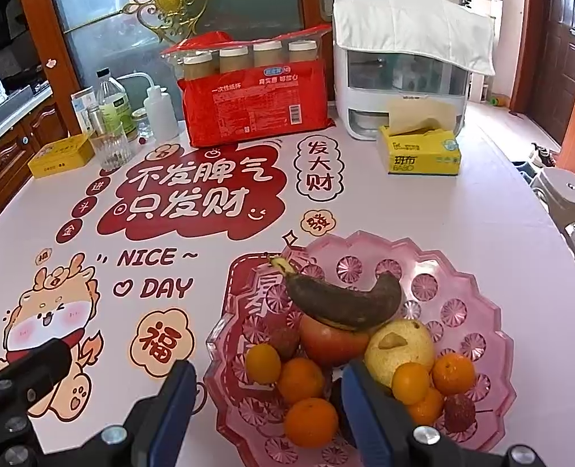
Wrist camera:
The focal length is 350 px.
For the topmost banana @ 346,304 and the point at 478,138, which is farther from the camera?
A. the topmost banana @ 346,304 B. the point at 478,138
B
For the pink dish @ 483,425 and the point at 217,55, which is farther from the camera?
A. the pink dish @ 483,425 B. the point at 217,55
B
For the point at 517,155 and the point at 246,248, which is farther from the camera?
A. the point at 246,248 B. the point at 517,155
B
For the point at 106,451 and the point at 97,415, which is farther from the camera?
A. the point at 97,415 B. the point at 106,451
A
